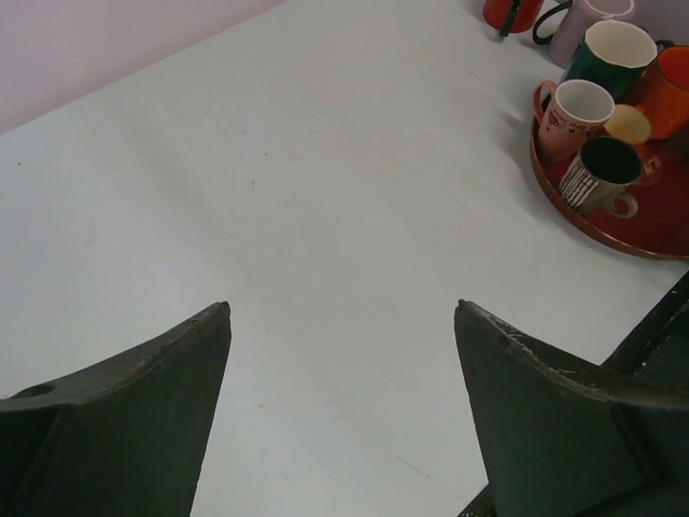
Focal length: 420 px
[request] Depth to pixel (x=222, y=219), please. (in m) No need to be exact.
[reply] 0.51
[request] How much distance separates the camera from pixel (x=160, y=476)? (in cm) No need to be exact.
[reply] 9
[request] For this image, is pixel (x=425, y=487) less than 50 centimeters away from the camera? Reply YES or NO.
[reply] YES
